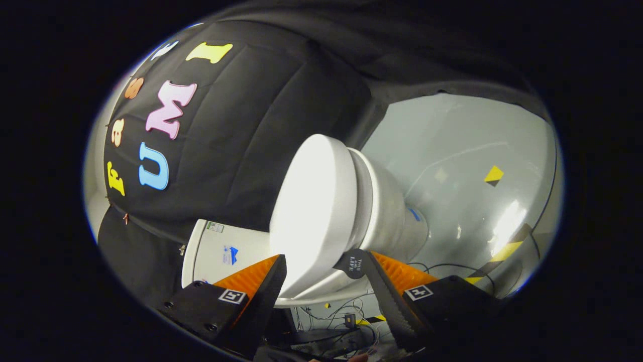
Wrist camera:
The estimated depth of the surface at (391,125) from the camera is 795 millimeters.
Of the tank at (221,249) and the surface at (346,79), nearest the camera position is the tank at (221,249).
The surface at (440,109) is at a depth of 523 millimeters.
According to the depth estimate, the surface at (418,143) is 611 millimeters from the camera.
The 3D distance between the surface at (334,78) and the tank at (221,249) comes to 1043 millimeters.
